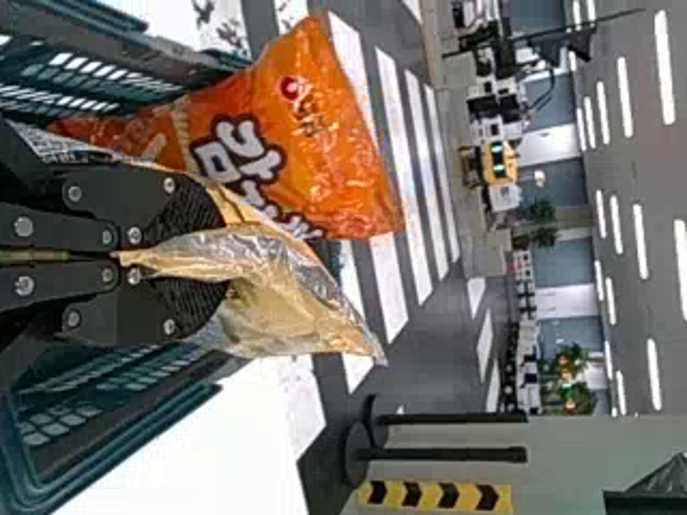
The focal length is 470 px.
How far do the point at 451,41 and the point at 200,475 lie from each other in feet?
21.327

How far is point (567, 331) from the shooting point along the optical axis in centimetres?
1307.5

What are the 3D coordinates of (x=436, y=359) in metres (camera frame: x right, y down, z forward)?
(0.885, 0.964, 4.355)

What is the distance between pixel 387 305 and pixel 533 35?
13.800 feet

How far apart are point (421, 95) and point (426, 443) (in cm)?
381.2

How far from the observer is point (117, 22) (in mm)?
233

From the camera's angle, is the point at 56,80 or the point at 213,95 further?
the point at 213,95

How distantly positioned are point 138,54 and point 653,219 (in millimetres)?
7574

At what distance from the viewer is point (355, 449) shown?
7.977 feet

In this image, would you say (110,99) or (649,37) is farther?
(649,37)

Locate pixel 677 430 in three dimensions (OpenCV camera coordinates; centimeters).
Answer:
(181.7, 94.4, 241.0)

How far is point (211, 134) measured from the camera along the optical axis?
1.026 feet

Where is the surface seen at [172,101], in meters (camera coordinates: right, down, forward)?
(-0.119, -0.110, 0.333)

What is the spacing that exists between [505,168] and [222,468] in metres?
6.550

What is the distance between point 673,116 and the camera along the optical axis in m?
5.017

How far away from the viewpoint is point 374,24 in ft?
12.538

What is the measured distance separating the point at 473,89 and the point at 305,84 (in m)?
8.708

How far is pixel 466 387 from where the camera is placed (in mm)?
5547

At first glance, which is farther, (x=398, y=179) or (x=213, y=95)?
(x=398, y=179)

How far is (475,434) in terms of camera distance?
277.4 cm

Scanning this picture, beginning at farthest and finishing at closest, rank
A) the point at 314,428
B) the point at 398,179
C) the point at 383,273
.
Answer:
the point at 398,179, the point at 383,273, the point at 314,428

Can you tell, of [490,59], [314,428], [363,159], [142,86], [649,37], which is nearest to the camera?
[142,86]

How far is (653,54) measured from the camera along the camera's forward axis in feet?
17.543
